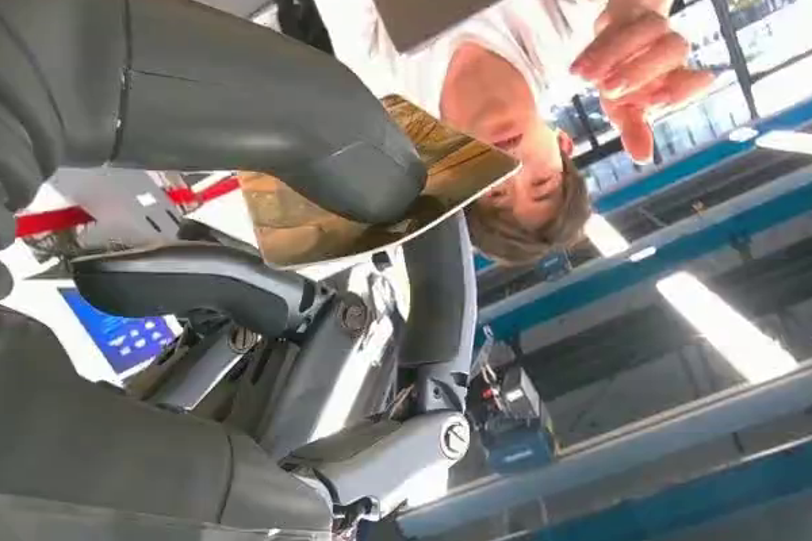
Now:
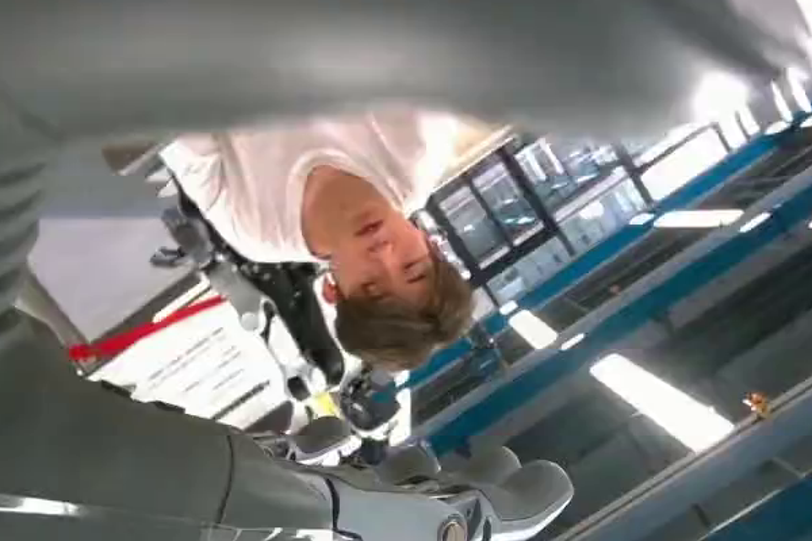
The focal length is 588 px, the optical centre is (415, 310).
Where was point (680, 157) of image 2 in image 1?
[802, 69]
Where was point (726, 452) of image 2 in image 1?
[780, 387]
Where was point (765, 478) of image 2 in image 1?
out of view
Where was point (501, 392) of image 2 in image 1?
[561, 293]
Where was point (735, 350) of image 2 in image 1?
out of view
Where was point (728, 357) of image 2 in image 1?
[804, 295]
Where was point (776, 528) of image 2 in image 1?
out of view
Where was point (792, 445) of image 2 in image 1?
out of view
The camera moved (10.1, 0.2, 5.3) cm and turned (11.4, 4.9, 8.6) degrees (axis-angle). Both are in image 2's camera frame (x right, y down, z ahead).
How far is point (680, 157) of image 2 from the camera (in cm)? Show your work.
Match in image 1: (802, 69)
Lens distortion: small
With the camera's turn undone = (802, 69) rotated by (-11.4, -4.9, -8.6) degrees = (685, 160)
Parallax in x = 685 - 680 = 5 px, too small to triangulate
Depth ≈ 591.8 cm
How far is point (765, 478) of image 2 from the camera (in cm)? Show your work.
Match in image 1: out of view, so can't triangulate
Depth ≈ 250.4 cm
